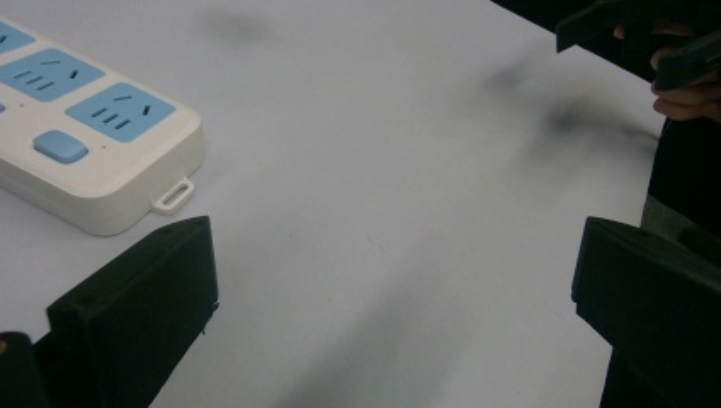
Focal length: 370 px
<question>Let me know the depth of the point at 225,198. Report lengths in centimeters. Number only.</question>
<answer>19.4</answer>
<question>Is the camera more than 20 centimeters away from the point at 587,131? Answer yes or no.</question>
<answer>yes</answer>
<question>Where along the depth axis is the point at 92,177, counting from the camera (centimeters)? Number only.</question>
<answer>14.8</answer>
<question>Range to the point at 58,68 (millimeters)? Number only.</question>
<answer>181</answer>
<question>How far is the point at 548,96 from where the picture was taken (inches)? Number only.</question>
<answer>14.7</answer>
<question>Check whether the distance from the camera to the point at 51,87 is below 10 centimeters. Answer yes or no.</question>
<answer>no</answer>
